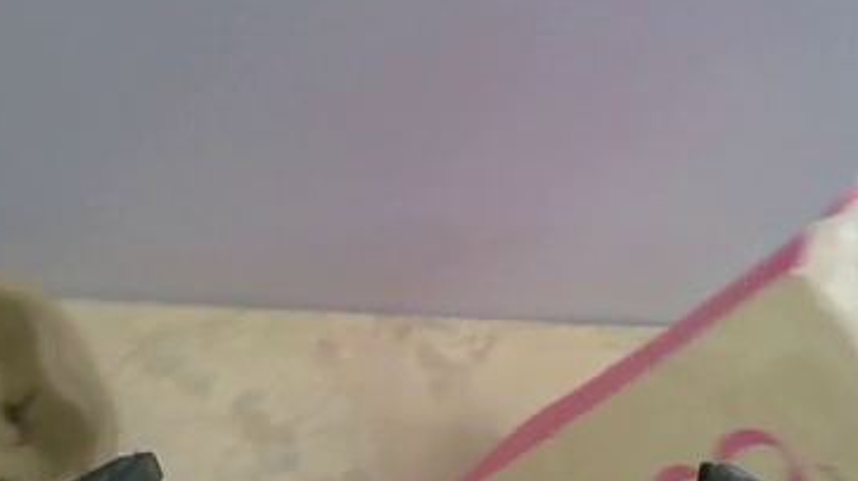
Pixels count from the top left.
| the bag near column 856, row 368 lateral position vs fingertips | 13.5 centimetres right. |
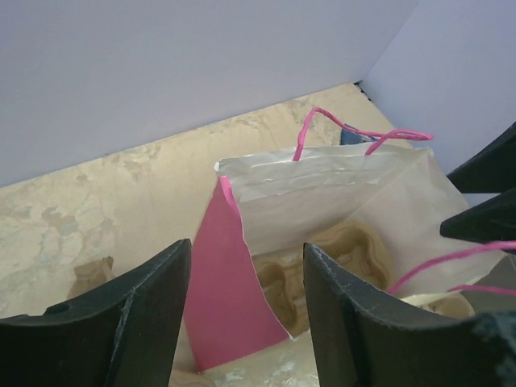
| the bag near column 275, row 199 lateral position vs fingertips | 1.9 centimetres right. |
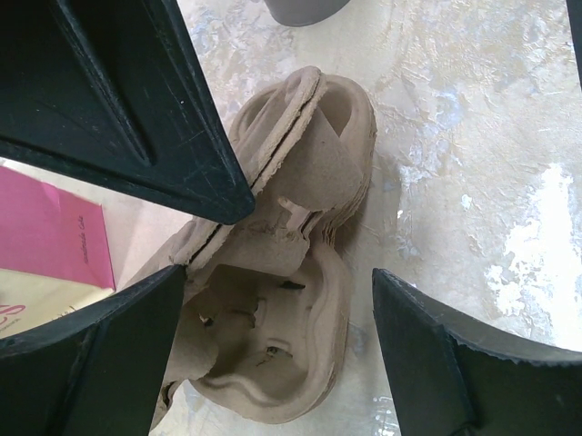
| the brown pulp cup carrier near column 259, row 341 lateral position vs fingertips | 1.7 centimetres left. |
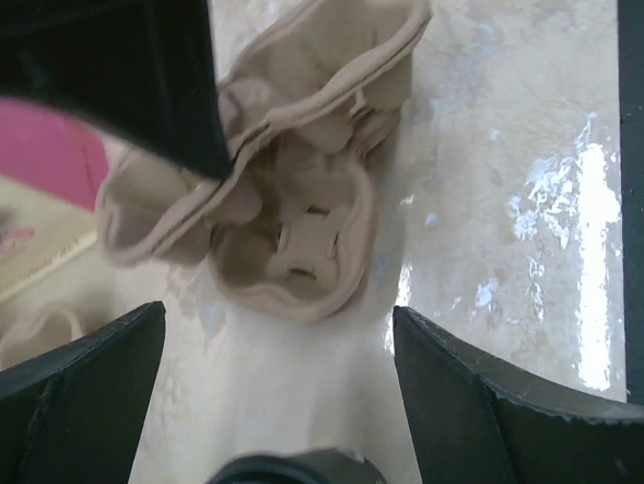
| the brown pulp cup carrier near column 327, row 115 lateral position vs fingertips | 2.2 centimetres right. |
